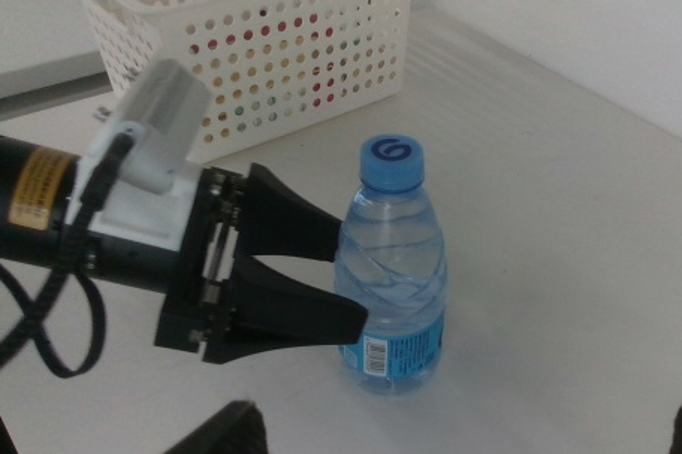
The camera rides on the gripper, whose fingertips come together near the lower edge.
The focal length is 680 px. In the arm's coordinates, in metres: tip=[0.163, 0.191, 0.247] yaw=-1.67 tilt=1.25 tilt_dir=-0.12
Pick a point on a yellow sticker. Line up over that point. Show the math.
Yellow sticker: pixel (38, 191)
Spot straight below the gripper: below the image
Gap right in the image ≈ -0.166 m
Gap up in the image ≈ 0.159 m
Image right, in the arm's axes = (cos(yaw), sin(yaw)) = (cos(-1.67), sin(-1.67)) = (-0.099, -0.995)
Image up, in the arm's axes = (-sin(yaw), cos(yaw)) = (0.995, -0.099)
Move = gap right × image right + gap up × image up = -0.166 × (-0.099, -0.995) + 0.159 × (0.995, -0.099) = (0.175, 0.149) m
Goal = tip + move = (0.163, 0.191) + (0.175, 0.149) = (0.338, 0.340) m
Length of the move = √(0.175² + 0.149²) = 0.230 m
Lined up before moving (within 0.02 m)? 0.230 ≥ 0.02, so no
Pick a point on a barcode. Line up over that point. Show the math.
Barcode: pixel (380, 356)
Spot straight below the gripper: below the image
Gap right in the image ≈ -0.027 m
Gap up in the image ≈ 0.194 m
Image right, in the arm's axes = (cos(yaw), sin(yaw)) = (cos(-1.67), sin(-1.67)) = (-0.099, -0.995)
Image up, in the arm's axes = (-sin(yaw), cos(yaw)) = (0.995, -0.099)
Move = gap right × image right + gap up × image up = -0.027 × (-0.099, -0.995) + 0.194 × (0.995, -0.099) = (0.196, 0.008) m
Goal = tip + move = (0.163, 0.191) + (0.196, 0.008) = (0.359, 0.199) m
Length of the move = √(0.196² + 0.008²) = 0.196 m
Lined up before moving (within 0.02 m)? 0.196 ≥ 0.02, so no
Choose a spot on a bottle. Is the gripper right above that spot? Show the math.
Bottle: pixel (394, 266)
Spot straight below the gripper: below the image
Gap right in the image ≈ -0.022 m
Gap up in the image ≈ 0.197 m
Image right, in the arm's axes = (cos(yaw), sin(yaw)) = (cos(-1.67), sin(-1.67)) = (-0.099, -0.995)
Image up, in the arm's axes = (-sin(yaw), cos(yaw)) = (0.995, -0.099)
Move = gap right × image right + gap up × image up = -0.022 × (-0.099, -0.995) + 0.197 × (0.995, -0.099) = (0.198, 0.002) m
Goal = tip + move = (0.163, 0.191) + (0.198, 0.002) = (0.361, 0.193) m
Length of the move = √(0.198² + 0.002²) = 0.198 m
Lined up (within 0.02 m)? 0.198 ≥ 0.02, so no
